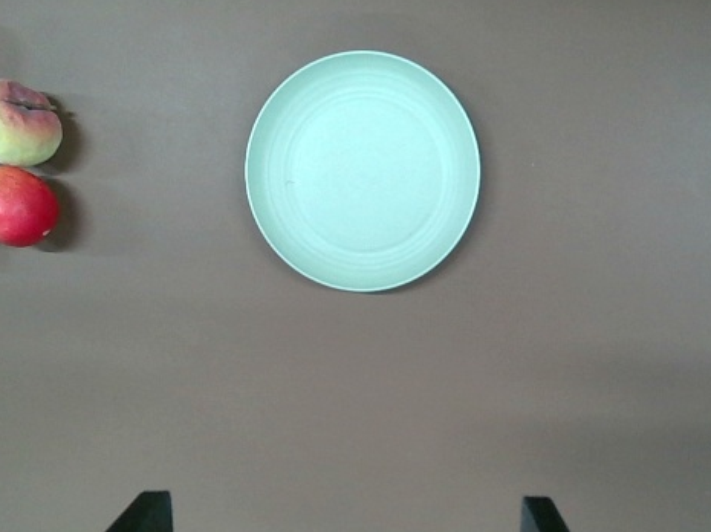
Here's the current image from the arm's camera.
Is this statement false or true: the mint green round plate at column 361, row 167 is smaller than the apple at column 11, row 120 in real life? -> False.
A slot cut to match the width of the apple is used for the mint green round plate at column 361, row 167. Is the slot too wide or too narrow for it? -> Too narrow.
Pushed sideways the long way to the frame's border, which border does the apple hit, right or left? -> Right.
